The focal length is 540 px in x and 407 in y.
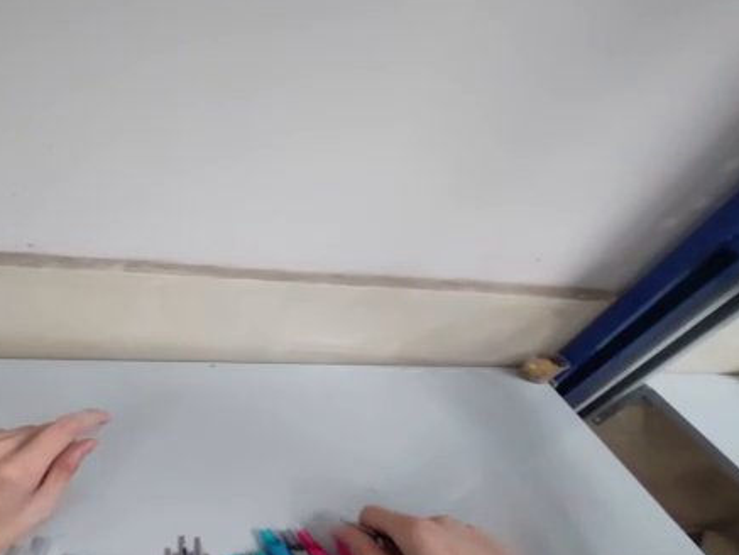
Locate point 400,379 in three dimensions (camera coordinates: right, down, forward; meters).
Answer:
(0.029, 0.136, 0.552)

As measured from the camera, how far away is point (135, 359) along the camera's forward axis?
473 millimetres

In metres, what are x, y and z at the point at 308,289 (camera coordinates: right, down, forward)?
(-0.054, 0.013, 0.471)

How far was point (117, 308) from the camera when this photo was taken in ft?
1.394

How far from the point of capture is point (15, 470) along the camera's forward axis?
23.4 centimetres

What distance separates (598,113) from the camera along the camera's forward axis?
0.476 m

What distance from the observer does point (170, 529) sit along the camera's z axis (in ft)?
1.029

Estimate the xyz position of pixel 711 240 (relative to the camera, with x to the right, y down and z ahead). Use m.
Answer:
(0.260, -0.031, 0.529)

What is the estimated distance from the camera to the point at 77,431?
26.8 centimetres

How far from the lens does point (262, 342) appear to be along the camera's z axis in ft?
1.612

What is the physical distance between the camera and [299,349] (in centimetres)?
51.3

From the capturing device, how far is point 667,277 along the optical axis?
0.552 m
